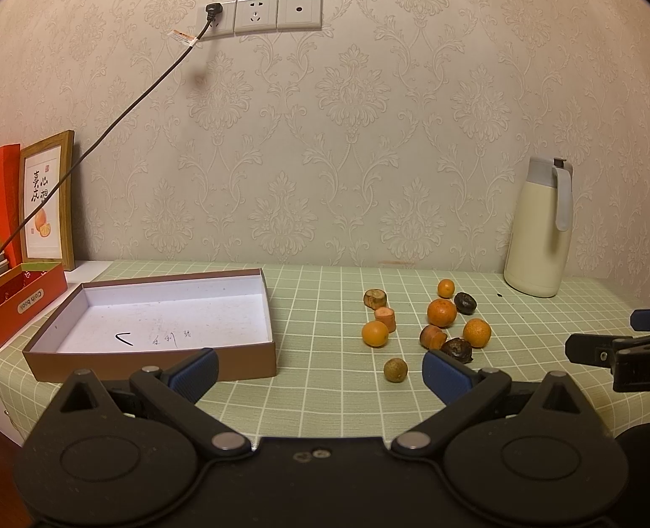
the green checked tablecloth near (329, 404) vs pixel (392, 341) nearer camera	green checked tablecloth near (329, 404)
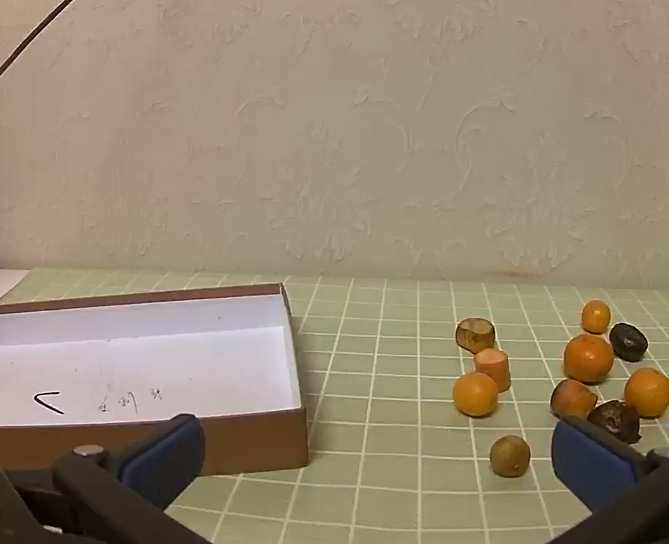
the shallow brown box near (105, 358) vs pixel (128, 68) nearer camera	shallow brown box near (105, 358)
